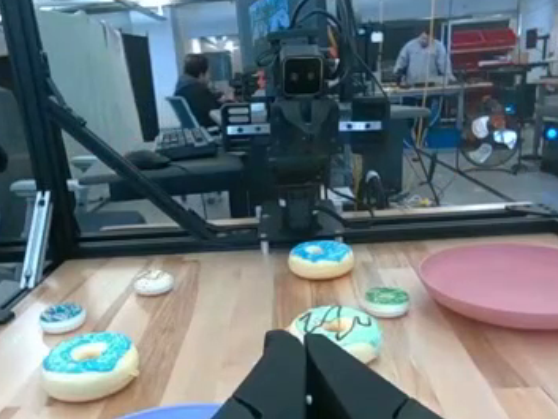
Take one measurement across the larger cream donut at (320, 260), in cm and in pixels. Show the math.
Real span ~ 7.9 cm
Edges: (288, 260), (353, 260)
Span in pixels = 353 - 288 = 65 px
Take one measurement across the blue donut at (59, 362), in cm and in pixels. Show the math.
Real span ~ 6.6 cm
Edges: (49, 352), (125, 352)
Span in pixels = 125 - 49 = 76 px
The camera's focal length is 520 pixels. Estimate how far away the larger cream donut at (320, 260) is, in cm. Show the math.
Distance = focal length * real span / span in pixels = 520 * 7.9 / 65 = 63.2 cm
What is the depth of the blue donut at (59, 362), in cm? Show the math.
Distance = focal length * real span / span in pixels = 520 * 6.6 / 76 = 45.2 cm
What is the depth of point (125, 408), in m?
0.407
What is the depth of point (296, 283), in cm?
62.1
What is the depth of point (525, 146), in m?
3.937
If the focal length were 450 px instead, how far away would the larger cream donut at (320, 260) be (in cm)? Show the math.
Distance = focal length * real span / span in pixels = 450 * 7.9 / 65 = 54.7 cm
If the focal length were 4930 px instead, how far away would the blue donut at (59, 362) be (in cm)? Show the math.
Distance = focal length * real span / span in pixels = 4930 * 6.6 / 76 = 428.1 cm
